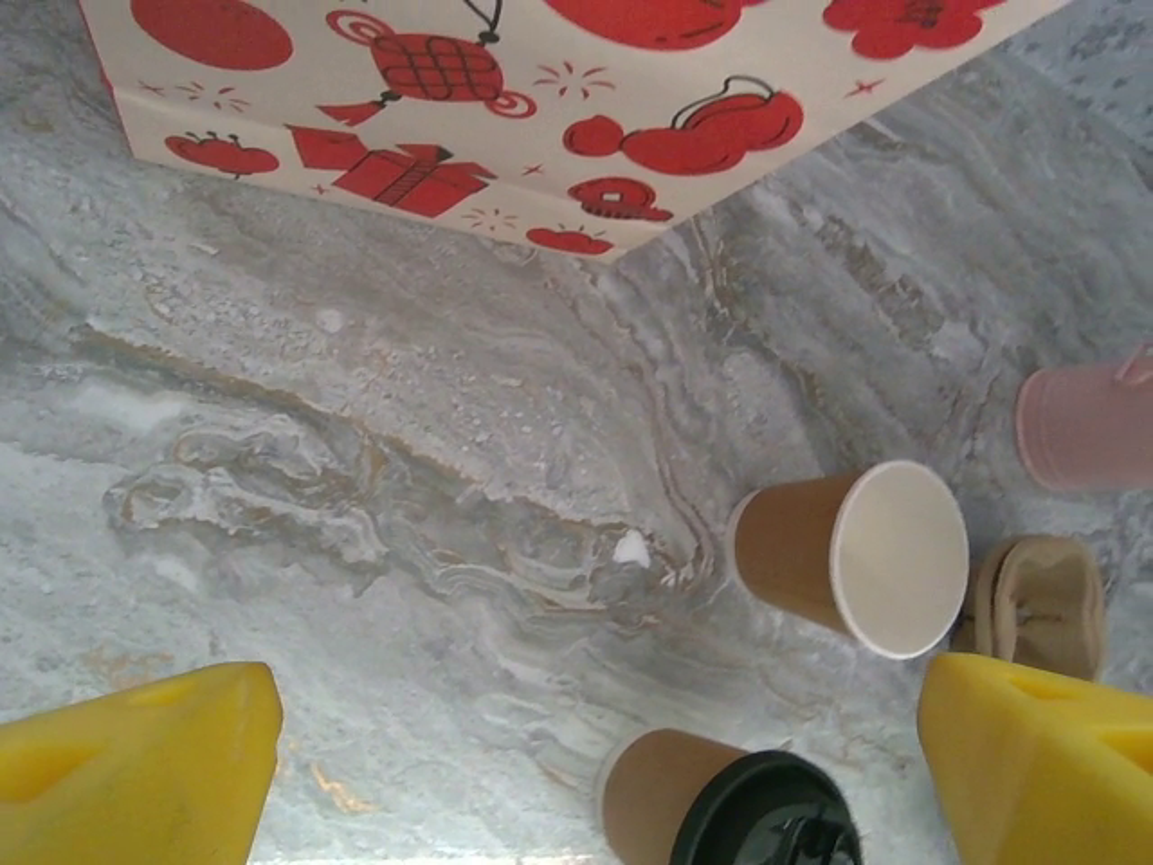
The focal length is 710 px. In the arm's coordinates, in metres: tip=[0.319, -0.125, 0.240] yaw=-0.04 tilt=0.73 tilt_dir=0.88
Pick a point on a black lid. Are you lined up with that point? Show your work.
Black lid: pixel (770, 810)
Where the gripper would land if lowered vertically: (337, 572)
Gap right in the image ~ 0.141 m
Gap up in the image ~ -0.085 m
Image right, in the arm's axes = (cos(yaw), sin(yaw)) = (cos(-0.04), sin(-0.04)) = (0.999, -0.040)
Image up, in the arm's axes = (-sin(yaw), cos(yaw)) = (0.040, 0.999)
Move = gap right * image right + gap up * image up = 0.141 * (0.999, -0.040) + (-0.085) * (0.040, 0.999) = (0.137, -0.091) m
Goal = tip + move = (0.319, -0.125) + (0.137, -0.091) = (0.456, -0.216) m
Distance to move = sqrt(0.137**2 + (-0.091)**2) = 0.164 m
Lined up (within 0.02 m)? 0.164 >= 0.02, so no
